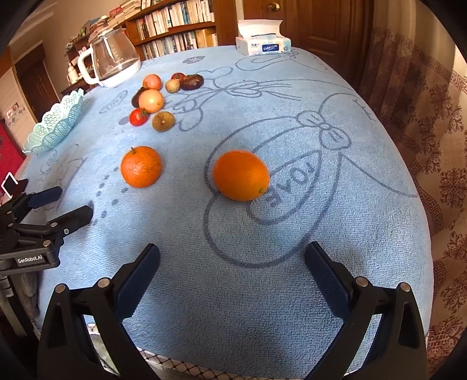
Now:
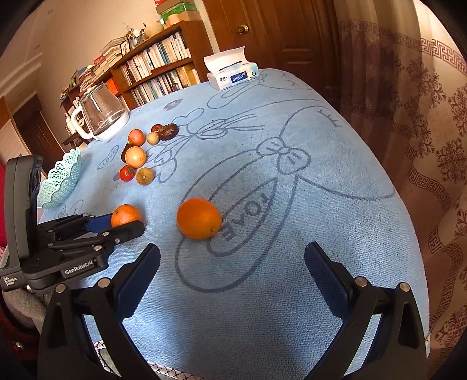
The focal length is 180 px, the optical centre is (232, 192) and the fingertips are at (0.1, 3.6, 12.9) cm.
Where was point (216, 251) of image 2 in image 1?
[259, 218]
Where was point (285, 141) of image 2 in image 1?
[324, 118]
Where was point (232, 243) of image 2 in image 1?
[279, 210]
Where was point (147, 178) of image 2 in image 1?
[167, 123]
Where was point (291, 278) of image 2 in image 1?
[341, 257]
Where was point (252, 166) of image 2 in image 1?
[294, 133]
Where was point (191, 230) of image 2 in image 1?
[230, 187]
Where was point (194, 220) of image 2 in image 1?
[238, 176]
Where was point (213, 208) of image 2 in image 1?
[262, 165]
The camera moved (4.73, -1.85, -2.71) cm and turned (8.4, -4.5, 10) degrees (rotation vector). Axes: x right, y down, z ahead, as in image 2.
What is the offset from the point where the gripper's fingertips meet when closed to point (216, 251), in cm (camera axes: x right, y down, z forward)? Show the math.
Match in image 1: (259, 218)
Lens distortion: small
Corrected for the turn = (259, 218) rotated by (-8.4, 4.5, -10) degrees = (281, 240)
Disparity in x = 281 - 216 = 65 px
Pixels from centre = 281 - 232 = 49 px
Depth = (focal length * move right - pixels from centre * move ahead) / disparity = (180 * 4.73 - 49 * (-2.71)) / 65 = (851.4 - (-132.79)) / 65 = 984.19 / 65 = 15.1 cm
Right of the camera ~ -1.4 cm
Down from the camera ~ 5.1 cm
From the fingertips = (right, down, depth) - fingertips = (-1.4, 5.1, 15.1) - (0.1, 3.6, 12.9) = (-1.5, 1.5, 2.2) cm
Would closing now pinch that exact spot? no
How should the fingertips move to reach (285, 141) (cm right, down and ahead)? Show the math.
Match in image 1: (324, 118)
Lens distortion: too large to triangulate
Depth by eye ~ 22.2 cm
Right of the camera ~ 6.9 cm
Down from the camera ~ -6.6 cm
From the fingertips = (right, down, depth) - fingertips = (6.9, -6.6, 22.2) - (0.1, 3.6, 12.9) = (6.8, -10.2, 9.3) cm
Would closing now pinch that exact spot? no
